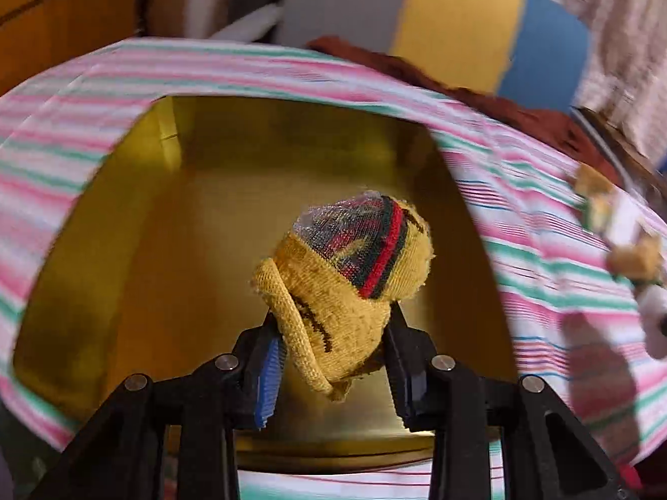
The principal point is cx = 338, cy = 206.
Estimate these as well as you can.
<question>If the camera's axes are x right, y down, z forward, what are the coordinates of the sock relative to the camera, in centimeters?</question>
<answer>(0.4, 1.8, 9.6)</answer>
